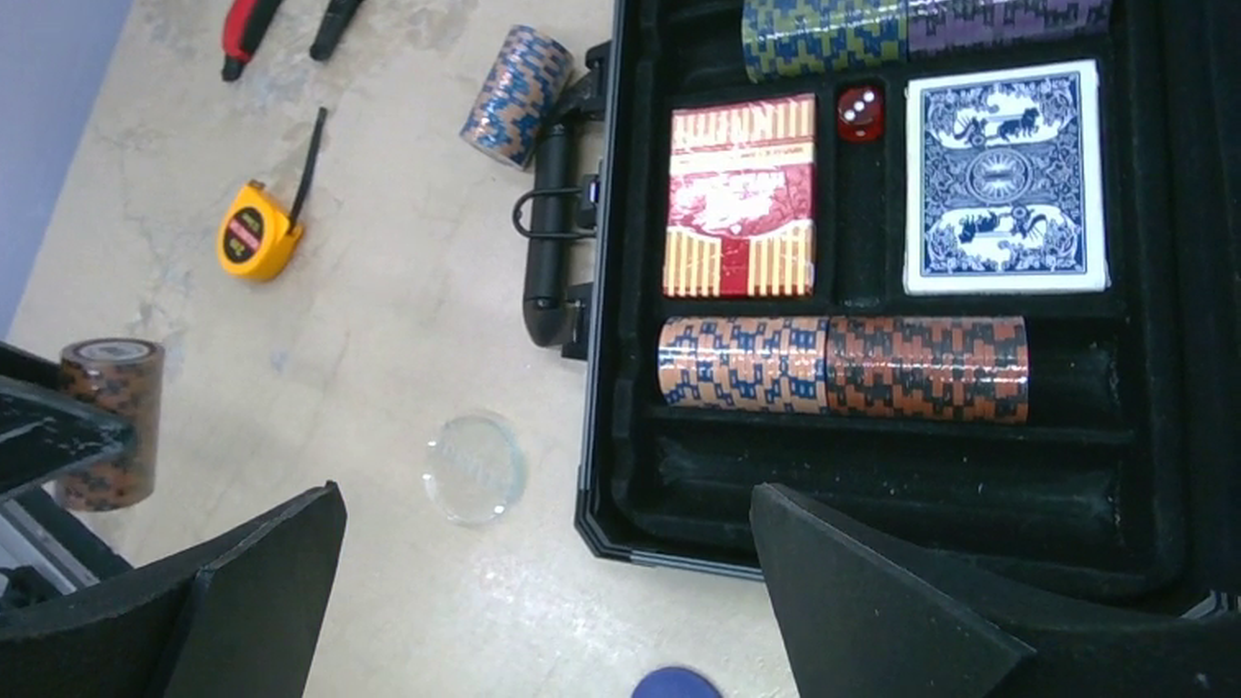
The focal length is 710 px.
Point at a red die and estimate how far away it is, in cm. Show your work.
Location: (861, 100)
Endpoints: (860, 87), (860, 141)
Span in the image = 141 − 87 = 54 px
Physical span ≈ 2.3 cm
Depth = focal length × physical span ÷ span in the image = 710 × 2.3 ÷ 54 = 30.2 cm
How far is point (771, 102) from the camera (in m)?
0.321
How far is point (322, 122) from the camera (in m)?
0.494
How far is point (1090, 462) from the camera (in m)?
0.257
